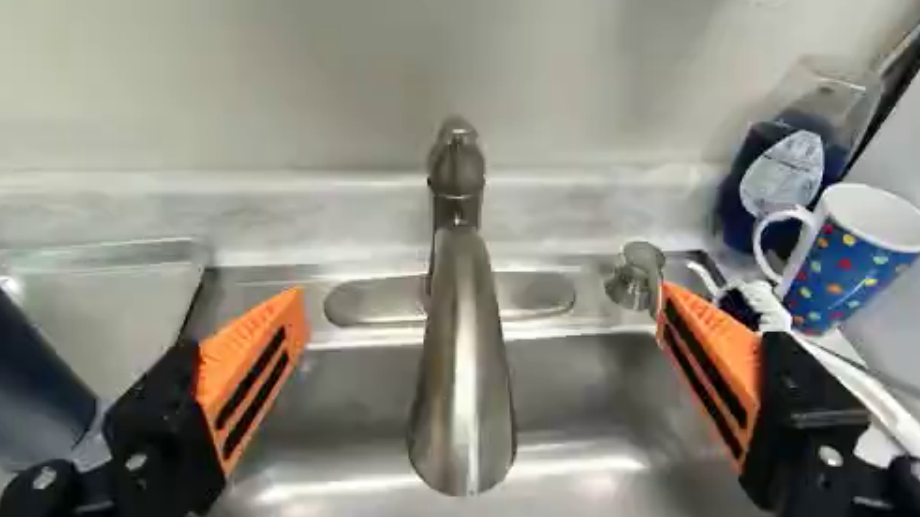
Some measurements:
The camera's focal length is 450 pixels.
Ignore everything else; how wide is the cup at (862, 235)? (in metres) 0.096 m.
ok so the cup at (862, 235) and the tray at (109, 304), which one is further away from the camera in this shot The tray.
